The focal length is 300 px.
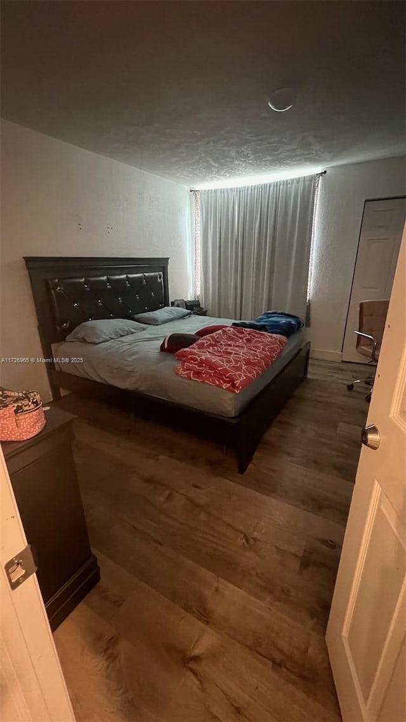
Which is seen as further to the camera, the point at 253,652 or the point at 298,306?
the point at 298,306

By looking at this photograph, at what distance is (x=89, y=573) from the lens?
4.42ft

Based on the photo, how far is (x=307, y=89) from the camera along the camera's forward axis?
2.05 m

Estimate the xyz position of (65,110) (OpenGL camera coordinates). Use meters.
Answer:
(-1.06, 1.92, -2.28)

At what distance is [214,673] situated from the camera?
1095 millimetres

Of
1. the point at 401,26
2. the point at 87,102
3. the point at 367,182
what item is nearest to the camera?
the point at 401,26

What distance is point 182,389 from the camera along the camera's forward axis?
2131mm

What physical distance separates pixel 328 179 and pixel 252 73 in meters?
2.50

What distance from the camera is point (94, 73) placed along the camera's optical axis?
1843mm

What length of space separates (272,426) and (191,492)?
42.2 inches

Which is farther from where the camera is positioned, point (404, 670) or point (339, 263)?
point (339, 263)

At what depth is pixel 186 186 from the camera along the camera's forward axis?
466cm

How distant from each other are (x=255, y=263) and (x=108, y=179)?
2.28m

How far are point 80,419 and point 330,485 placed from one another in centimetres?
220

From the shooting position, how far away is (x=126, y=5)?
1.35 meters

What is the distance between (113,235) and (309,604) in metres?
3.75

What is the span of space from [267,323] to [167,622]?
2.55m

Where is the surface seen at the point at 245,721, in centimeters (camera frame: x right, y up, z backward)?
(14, -119, -98)

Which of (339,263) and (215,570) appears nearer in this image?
(215,570)

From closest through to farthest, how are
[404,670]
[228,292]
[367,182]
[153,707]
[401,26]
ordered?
1. [404,670]
2. [153,707]
3. [401,26]
4. [367,182]
5. [228,292]

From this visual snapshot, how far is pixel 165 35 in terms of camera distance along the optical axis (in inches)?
60.6

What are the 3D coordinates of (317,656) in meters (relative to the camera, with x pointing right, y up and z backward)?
(0.44, -1.12, -1.13)

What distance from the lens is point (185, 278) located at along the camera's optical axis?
5.07 m
